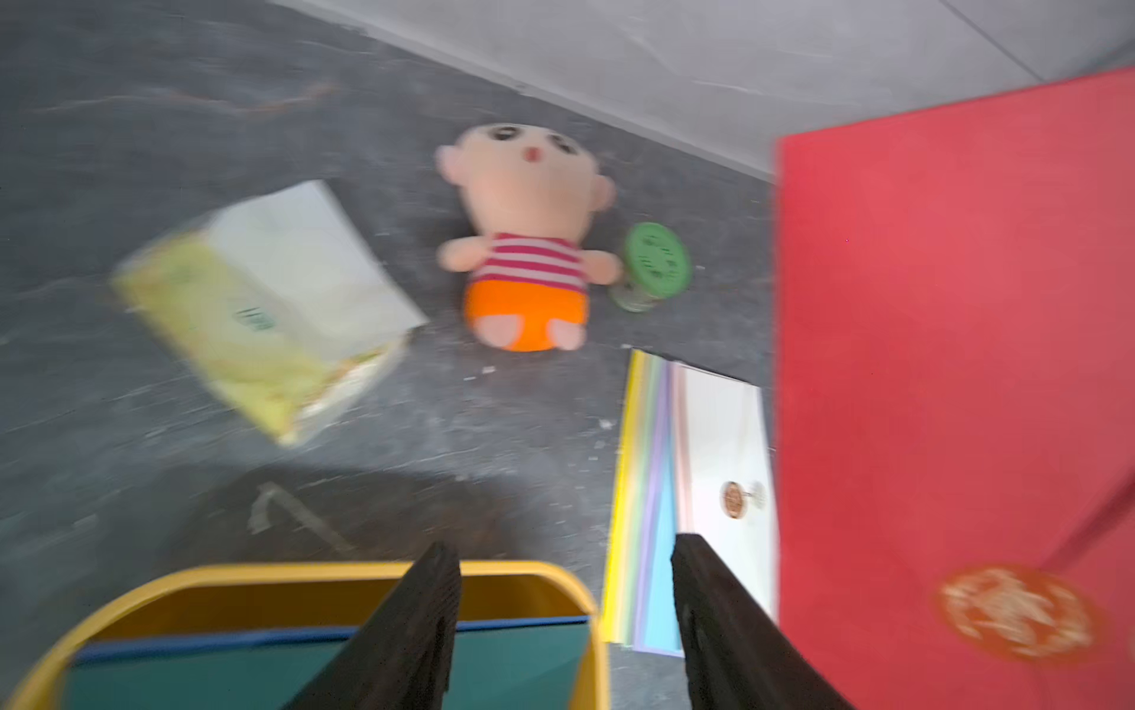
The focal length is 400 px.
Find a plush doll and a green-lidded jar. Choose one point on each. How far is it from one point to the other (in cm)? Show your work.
Plush doll: pixel (529, 181), depth ≈ 29.2 cm
Green-lidded jar: pixel (656, 262), depth ≈ 36.5 cm
Difference in the image plane ≈ 11.7 cm
Depth difference = 36.5 - 29.2 = 7.3 cm
Straight-line distance = sqrt(difference in the image plane^2 + depth difference^2) = sqrt(11.7^2 + 7.3^2) = 13.8 cm
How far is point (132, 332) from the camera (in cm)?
23.8
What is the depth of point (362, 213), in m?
0.32
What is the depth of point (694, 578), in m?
0.08
